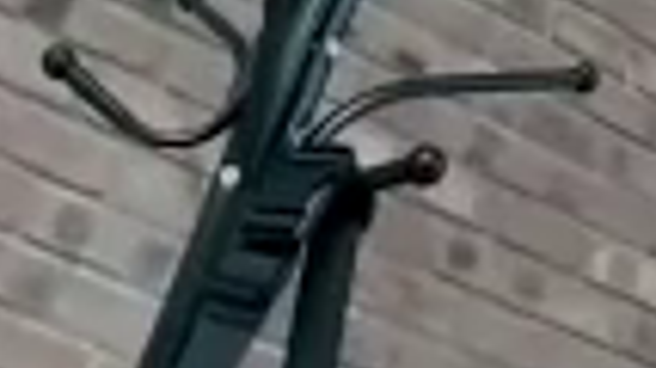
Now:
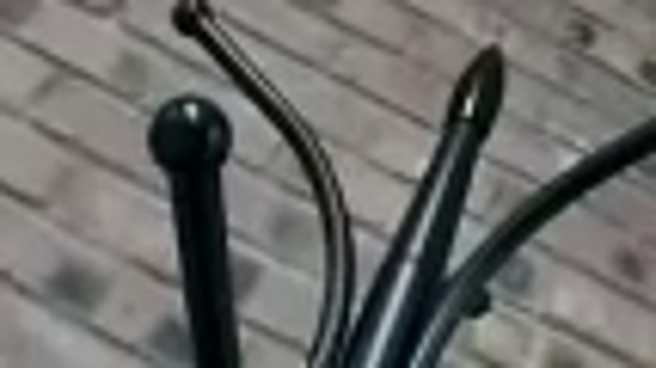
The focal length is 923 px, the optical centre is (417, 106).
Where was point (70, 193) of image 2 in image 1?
out of view
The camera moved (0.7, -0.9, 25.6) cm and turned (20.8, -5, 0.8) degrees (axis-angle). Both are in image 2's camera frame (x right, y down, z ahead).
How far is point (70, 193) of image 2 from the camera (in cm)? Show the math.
In image 1: out of view, so can't triangulate
Estimated depth ≈ 66.7 cm
